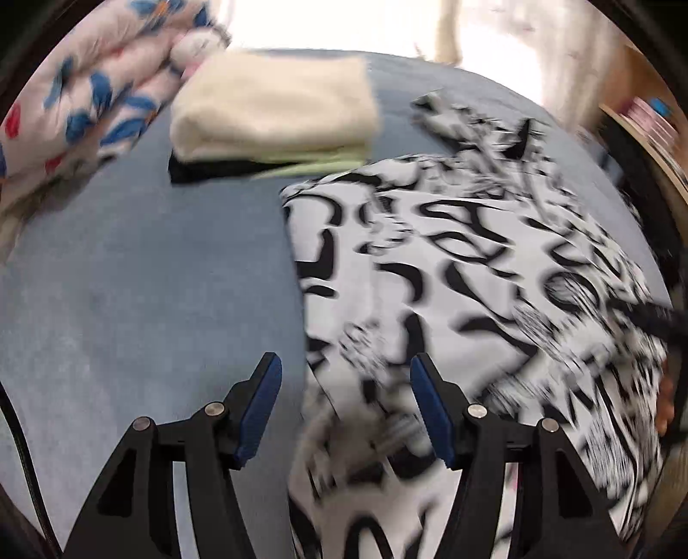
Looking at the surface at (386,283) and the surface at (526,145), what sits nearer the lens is the surface at (386,283).
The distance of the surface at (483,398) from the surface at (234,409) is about 18.5 cm.
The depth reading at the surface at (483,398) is 17.8 cm.
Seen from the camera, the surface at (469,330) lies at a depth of 20.5 cm.
